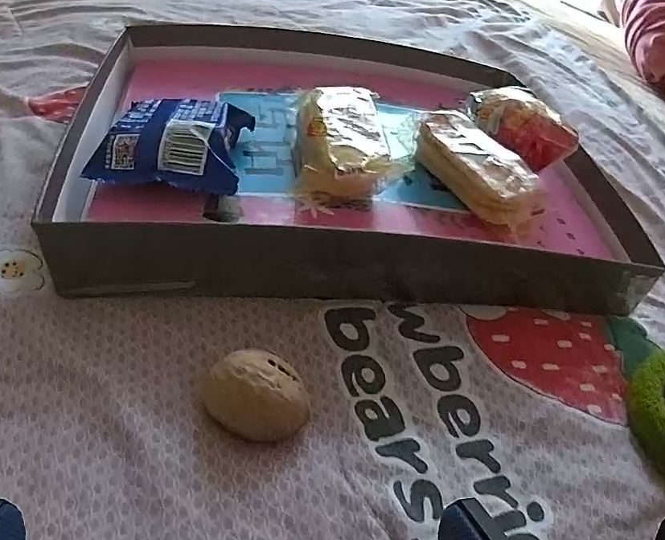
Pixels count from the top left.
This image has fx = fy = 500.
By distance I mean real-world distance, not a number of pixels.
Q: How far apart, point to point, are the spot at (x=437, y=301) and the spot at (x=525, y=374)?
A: I'd say 0.051 meters.
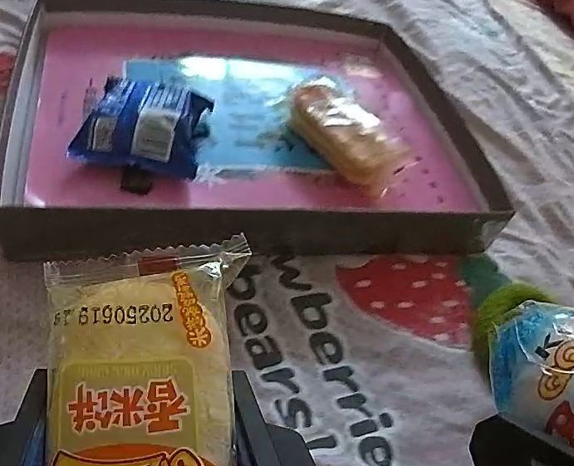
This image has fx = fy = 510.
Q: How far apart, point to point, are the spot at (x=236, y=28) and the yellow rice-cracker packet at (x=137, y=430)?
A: I'd say 0.383 meters.
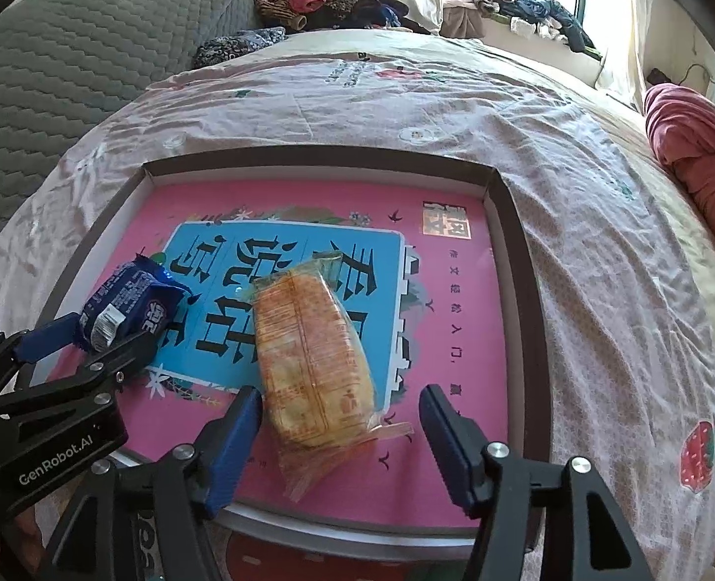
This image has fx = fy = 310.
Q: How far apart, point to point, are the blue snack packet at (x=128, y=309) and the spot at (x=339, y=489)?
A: I'd say 0.142 meters.
